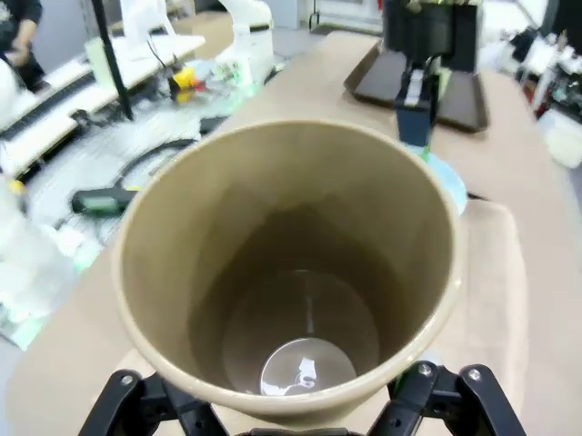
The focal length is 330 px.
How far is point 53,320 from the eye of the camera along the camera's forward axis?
0.929ft

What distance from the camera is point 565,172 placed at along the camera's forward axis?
1968mm

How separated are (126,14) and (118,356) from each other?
91.1 centimetres

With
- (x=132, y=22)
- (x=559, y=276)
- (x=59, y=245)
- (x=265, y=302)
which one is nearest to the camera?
(x=265, y=302)

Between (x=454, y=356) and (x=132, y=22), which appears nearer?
(x=454, y=356)

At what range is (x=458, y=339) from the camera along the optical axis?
0.275 m

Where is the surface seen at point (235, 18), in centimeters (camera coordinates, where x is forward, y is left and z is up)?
(77.6, 16.7, 57.0)

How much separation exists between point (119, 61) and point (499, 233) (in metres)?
1.263

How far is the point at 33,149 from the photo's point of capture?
0.657m

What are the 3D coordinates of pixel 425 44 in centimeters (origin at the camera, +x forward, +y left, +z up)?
(21.8, -10.1, 14.1)

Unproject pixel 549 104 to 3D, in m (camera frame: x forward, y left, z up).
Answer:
(2.109, -2.192, 1.042)

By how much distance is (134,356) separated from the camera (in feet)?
0.875

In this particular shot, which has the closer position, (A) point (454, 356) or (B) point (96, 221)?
(A) point (454, 356)

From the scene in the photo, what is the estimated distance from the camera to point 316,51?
2.547 feet

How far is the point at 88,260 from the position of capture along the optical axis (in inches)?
19.76

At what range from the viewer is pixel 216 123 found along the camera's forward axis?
2.507 ft

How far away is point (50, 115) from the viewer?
0.762 meters

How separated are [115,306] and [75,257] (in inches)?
11.03

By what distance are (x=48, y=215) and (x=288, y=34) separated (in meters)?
3.736

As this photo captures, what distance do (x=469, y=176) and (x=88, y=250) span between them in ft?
2.139

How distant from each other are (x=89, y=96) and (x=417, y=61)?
98.1 centimetres

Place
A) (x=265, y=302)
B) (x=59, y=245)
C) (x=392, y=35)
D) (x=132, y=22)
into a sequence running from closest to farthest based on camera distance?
(x=265, y=302) < (x=392, y=35) < (x=59, y=245) < (x=132, y=22)

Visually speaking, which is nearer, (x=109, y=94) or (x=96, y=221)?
(x=96, y=221)
